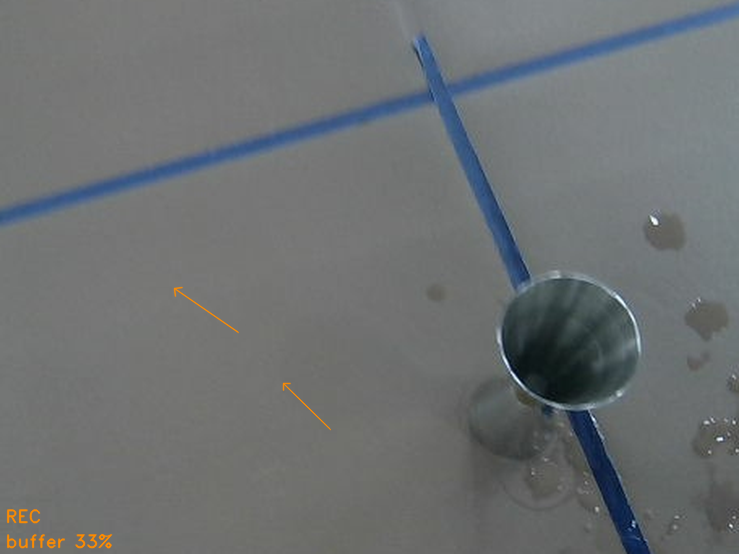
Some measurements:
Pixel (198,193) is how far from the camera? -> ~16.2 inches
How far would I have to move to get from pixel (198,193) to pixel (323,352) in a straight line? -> ~4.5 inches
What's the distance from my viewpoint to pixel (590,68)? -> ~17.3 inches
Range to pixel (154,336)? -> ~15.0 inches
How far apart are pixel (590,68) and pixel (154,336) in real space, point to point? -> ~11.3 inches
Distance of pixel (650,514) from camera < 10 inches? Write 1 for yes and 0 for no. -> 0
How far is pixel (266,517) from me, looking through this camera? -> ~13.6 inches
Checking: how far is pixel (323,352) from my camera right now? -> ~14.8 inches
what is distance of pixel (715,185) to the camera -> ~16.1 inches
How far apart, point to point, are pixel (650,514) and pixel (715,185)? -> ~7.1 inches
